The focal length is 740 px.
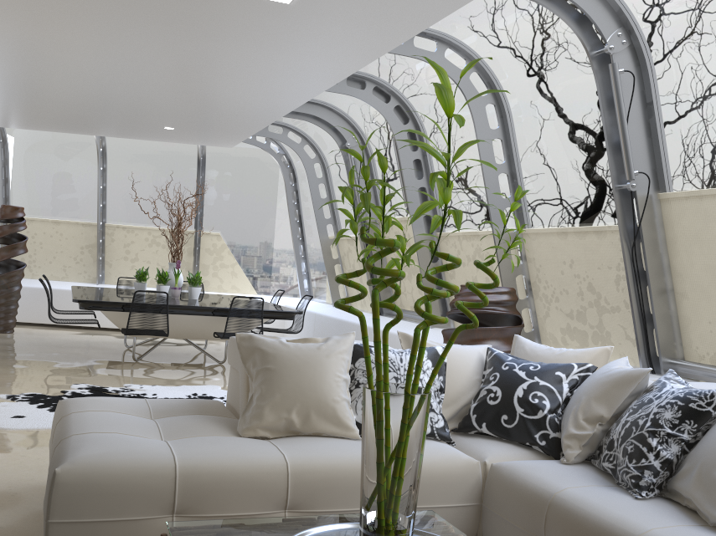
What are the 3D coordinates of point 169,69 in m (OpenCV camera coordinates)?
(-1.65, -1.73, 6.45)

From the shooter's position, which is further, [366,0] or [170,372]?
[170,372]

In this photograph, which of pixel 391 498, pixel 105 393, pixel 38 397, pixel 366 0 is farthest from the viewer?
pixel 105 393

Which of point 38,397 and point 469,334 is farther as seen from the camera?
point 38,397

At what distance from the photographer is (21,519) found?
3387mm

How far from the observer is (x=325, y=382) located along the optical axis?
349 cm

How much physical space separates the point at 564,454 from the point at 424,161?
474cm

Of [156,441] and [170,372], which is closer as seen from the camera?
[156,441]

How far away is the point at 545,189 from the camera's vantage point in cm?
608

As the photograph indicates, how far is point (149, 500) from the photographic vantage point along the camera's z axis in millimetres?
2821

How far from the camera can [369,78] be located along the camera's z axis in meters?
7.50

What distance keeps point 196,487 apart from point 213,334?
5.88m

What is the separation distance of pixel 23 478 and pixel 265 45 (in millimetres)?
3415

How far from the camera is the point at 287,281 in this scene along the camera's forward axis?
41.3 ft

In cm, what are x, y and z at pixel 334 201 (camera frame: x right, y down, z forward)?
(-7, -21, 232)

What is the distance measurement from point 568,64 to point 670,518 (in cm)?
368

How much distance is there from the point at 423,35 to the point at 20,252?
7044 mm

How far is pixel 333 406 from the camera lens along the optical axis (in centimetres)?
346

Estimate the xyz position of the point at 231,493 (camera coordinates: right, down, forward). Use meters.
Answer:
(-0.50, 0.90, 2.94)

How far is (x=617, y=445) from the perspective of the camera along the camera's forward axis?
311cm

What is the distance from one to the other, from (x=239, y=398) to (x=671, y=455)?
6.83ft

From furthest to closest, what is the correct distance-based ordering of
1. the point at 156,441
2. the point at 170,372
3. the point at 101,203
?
the point at 101,203
the point at 170,372
the point at 156,441

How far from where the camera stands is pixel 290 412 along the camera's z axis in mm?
3417
